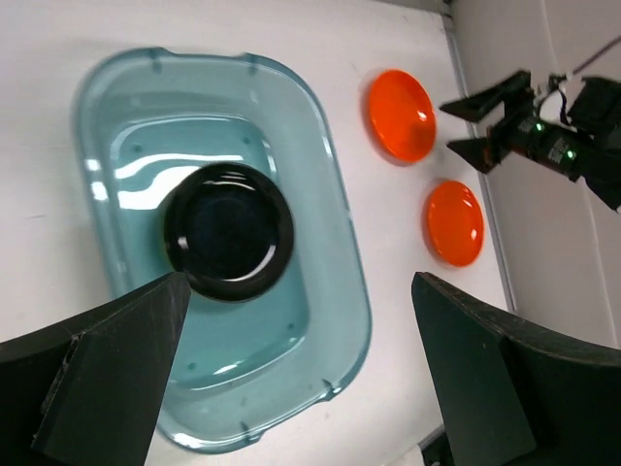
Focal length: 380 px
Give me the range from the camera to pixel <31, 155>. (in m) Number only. 0.338
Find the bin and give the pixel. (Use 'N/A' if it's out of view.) <335, 194>
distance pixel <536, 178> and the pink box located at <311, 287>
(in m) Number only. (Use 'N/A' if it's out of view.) N/A
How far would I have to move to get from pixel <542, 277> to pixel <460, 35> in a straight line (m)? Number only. 0.512
